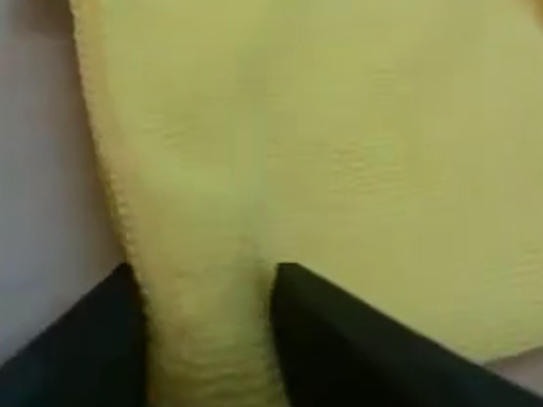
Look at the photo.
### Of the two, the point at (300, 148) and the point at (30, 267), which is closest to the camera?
The point at (30, 267).

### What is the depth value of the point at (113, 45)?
11.5cm.

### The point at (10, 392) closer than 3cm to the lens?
No.

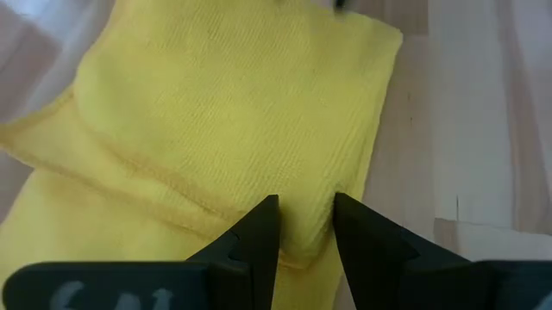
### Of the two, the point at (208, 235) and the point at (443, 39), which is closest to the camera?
The point at (208, 235).

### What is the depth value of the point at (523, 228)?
10.8cm.

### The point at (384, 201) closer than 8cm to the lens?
No.

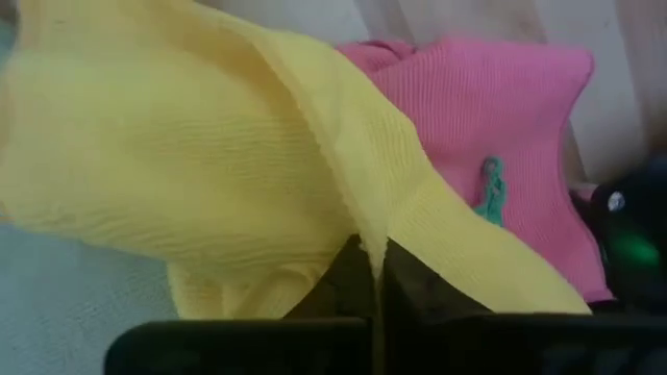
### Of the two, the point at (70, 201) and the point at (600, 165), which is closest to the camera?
The point at (70, 201).

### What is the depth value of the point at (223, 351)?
3.6cm.

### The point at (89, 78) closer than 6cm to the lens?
No.

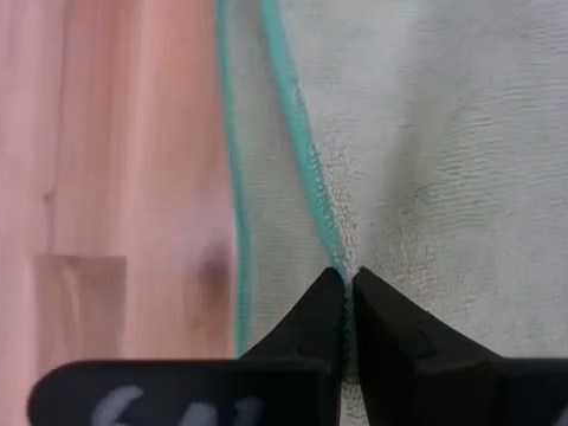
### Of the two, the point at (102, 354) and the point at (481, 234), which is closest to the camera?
The point at (481, 234).

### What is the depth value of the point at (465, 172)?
13.4cm.

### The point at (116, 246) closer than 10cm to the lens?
No.

